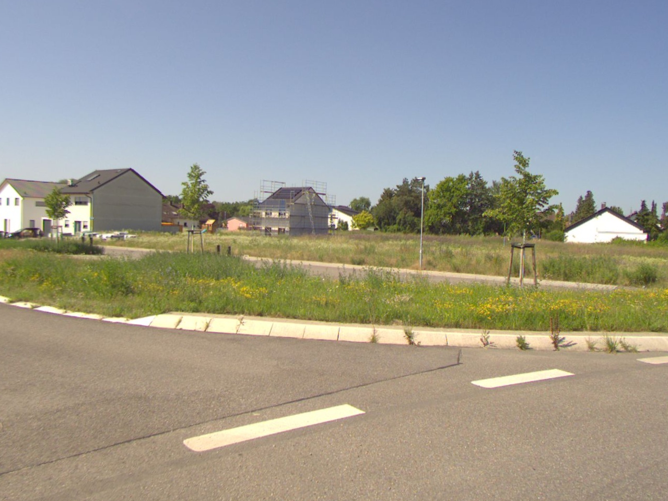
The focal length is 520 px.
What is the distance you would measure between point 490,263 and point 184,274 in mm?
21092

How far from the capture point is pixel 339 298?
812cm

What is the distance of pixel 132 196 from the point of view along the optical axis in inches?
2565

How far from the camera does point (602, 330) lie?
26.0 ft

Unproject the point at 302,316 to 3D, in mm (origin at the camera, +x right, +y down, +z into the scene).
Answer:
(-502, 1002, 8197)

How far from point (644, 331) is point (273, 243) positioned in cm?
3886

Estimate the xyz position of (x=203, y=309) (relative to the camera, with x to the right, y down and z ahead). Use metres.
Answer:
(-2.20, 0.95, 8.63)

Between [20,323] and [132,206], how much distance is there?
6150 centimetres

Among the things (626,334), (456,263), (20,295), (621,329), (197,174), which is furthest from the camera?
(456,263)

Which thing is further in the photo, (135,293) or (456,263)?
(456,263)

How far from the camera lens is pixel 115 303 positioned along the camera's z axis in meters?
8.85

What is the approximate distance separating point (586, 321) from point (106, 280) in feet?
29.1

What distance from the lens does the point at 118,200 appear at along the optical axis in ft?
209

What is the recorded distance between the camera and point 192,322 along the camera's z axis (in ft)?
26.0

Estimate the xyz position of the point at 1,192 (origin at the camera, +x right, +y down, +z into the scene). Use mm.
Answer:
(-48608, -8106, 72886)

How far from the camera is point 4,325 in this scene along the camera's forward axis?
7.56m

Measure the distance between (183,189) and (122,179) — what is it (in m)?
44.0

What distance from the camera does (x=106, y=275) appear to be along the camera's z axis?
10350 millimetres

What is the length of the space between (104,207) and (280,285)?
58.8 metres

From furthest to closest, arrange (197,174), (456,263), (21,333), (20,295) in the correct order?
(456,263) > (197,174) > (20,295) > (21,333)

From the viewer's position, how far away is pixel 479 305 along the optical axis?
28.5ft

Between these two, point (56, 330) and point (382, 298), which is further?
point (382, 298)

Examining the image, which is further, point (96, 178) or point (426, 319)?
point (96, 178)
